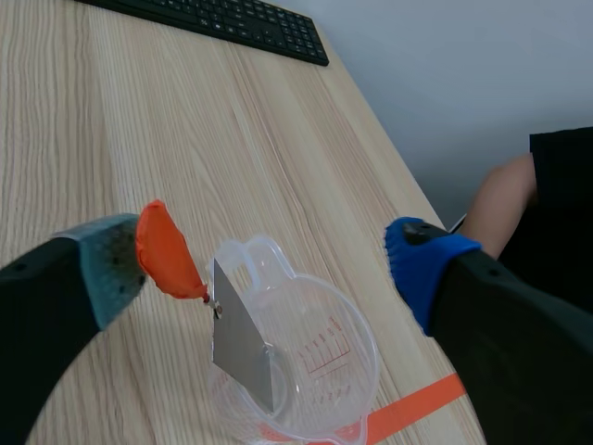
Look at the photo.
What's the z-distance of the black keyboard at (214, 19) from the camera? In millimeters, please.

499

How far from the camera would you say the surface at (158, 168) is? In millimeters, please.

333

depth from camera for the surface at (148, 21)
In millimeters, please.

448

